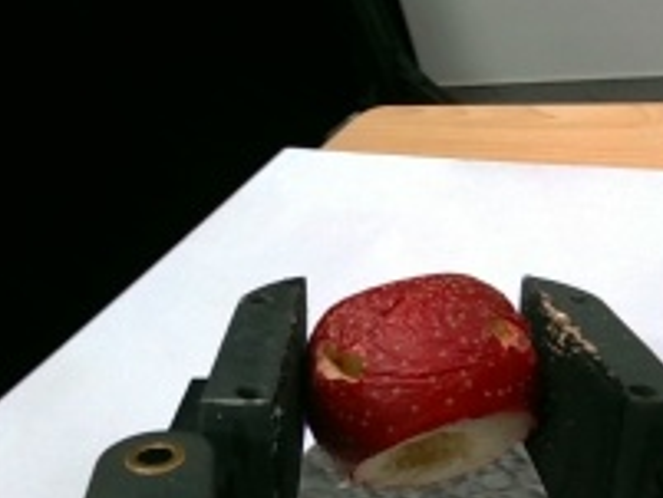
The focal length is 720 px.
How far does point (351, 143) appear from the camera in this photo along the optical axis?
1.917 feet

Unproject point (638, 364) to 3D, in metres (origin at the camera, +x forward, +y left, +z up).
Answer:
(0.073, -0.032, -0.012)

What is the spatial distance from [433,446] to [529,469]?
0.625 ft

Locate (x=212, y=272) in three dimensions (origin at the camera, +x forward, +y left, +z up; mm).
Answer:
(508, 83, -17)

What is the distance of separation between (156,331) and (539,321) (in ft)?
1.368

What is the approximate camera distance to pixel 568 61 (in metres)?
1.272

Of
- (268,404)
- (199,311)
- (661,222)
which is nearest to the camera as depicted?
(268,404)

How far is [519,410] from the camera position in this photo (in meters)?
0.086

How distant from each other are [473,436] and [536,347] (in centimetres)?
1.4

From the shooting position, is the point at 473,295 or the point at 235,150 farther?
the point at 235,150

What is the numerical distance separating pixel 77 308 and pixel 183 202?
206mm

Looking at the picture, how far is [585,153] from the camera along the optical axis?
0.426 meters

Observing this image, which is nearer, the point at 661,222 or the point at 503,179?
the point at 661,222

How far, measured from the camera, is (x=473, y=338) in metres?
0.085

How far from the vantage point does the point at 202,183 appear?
1.056 metres

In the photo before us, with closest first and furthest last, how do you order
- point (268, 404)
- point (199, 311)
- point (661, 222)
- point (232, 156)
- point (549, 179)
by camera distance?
point (268, 404) → point (661, 222) → point (549, 179) → point (199, 311) → point (232, 156)

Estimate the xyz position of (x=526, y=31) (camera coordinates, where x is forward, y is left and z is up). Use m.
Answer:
(1.286, -0.349, 0.390)

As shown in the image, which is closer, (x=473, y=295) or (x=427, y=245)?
(x=473, y=295)

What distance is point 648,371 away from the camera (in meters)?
0.072

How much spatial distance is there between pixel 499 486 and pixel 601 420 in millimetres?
198

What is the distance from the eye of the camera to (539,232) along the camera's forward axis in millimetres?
379

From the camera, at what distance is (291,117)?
112.5 cm
